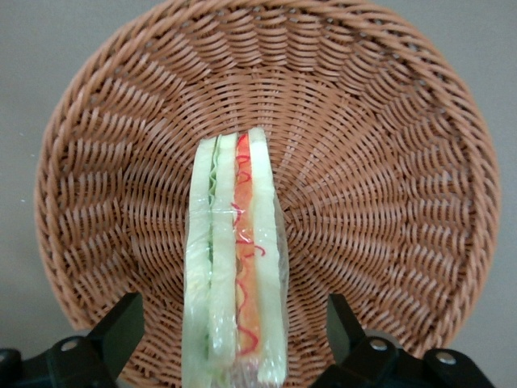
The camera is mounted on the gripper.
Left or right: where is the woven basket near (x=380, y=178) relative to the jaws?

Right.

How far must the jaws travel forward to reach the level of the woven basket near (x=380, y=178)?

75mm.

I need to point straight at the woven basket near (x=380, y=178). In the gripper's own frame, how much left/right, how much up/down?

Right: 100mm and up: 55mm.

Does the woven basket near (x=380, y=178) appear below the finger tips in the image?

No.

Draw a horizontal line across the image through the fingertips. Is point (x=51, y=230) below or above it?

Above.

